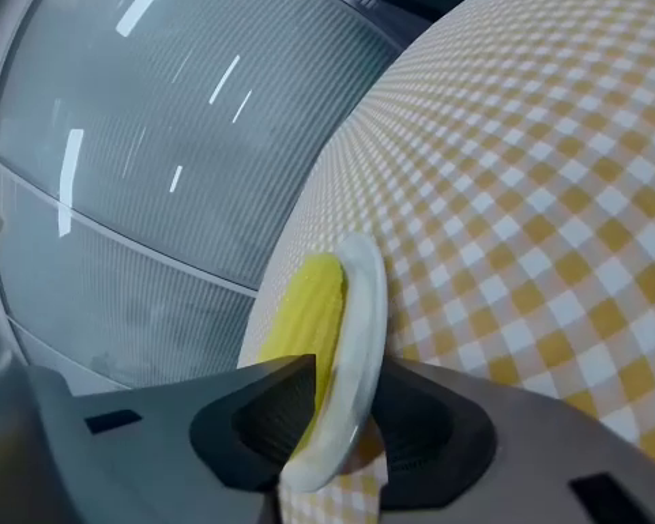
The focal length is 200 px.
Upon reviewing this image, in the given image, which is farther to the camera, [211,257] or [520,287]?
[211,257]

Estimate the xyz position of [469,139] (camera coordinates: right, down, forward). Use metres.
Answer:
(0.092, -0.080, 0.105)

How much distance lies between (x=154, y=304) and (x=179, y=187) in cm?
50.5

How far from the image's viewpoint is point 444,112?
135 mm

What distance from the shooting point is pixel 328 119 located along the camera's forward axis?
566 mm

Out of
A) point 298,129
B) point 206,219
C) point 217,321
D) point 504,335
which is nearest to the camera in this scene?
point 504,335

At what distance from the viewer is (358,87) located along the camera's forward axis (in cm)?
53.2

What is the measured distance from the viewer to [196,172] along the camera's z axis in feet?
1.824

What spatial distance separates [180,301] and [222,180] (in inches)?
20.32

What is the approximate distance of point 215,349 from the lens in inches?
34.86

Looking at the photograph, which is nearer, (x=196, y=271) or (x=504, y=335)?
(x=504, y=335)

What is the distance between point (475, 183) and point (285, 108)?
0.638 m

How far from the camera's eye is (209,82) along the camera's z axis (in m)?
0.441

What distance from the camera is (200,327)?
813 mm

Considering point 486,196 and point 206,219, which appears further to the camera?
point 206,219

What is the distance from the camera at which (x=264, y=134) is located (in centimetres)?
55.1

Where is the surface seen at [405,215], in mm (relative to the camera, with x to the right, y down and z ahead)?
(55, -33, 139)

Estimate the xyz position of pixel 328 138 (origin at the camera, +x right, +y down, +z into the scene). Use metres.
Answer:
(0.001, -0.394, 0.595)

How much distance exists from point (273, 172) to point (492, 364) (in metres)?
0.677

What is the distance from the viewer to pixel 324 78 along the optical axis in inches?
19.81

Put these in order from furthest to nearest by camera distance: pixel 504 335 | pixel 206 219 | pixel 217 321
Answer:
1. pixel 217 321
2. pixel 206 219
3. pixel 504 335

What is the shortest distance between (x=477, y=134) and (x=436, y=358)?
0.445 ft

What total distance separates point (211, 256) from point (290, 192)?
0.362 meters
